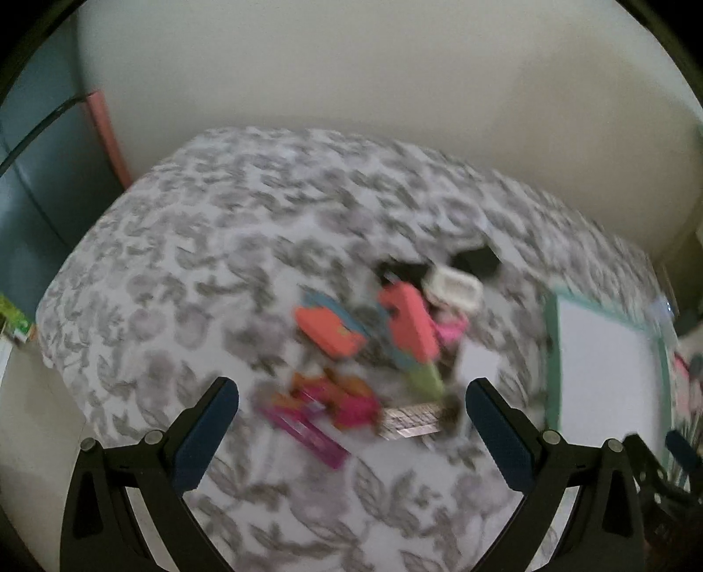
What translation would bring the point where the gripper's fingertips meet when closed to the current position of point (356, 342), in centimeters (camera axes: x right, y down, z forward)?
(0.6, 0.1, 10.7)

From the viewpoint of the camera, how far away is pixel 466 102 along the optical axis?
0.38 m

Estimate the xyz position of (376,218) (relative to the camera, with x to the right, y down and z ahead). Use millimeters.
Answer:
(35, -112, 348)

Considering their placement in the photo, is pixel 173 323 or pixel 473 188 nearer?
pixel 173 323

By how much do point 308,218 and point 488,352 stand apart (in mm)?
272

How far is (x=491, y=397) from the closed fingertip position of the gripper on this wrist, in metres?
0.07

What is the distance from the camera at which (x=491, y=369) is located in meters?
0.21

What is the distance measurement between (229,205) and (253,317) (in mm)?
218

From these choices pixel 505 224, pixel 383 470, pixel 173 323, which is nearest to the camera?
pixel 383 470

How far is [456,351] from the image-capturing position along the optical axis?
0.24 metres

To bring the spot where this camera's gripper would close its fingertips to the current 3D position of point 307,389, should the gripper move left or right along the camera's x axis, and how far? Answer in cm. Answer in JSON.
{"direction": "left", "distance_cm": 3.5}

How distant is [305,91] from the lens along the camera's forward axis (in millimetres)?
477

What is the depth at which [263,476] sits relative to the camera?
0.622 ft

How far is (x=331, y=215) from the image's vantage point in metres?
0.35

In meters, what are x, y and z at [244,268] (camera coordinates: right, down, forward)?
(-0.127, -0.040, 0.306)

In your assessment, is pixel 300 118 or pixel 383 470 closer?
pixel 383 470

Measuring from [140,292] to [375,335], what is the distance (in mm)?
320

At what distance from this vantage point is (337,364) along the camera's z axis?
0.809ft

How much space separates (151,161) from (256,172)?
0.92 meters

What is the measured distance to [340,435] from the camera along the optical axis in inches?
8.35

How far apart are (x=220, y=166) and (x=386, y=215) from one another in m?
0.36

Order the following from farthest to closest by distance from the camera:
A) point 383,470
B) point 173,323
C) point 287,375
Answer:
1. point 173,323
2. point 287,375
3. point 383,470

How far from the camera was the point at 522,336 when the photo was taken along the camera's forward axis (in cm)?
25.7

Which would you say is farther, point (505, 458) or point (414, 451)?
point (414, 451)

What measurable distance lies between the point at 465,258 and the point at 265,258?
23.3 centimetres

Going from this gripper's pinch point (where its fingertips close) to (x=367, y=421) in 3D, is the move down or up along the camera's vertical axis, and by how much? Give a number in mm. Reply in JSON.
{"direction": "down", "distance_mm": 59}

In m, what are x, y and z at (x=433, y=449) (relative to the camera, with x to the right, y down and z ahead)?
(0.073, 0.129, 0.203)
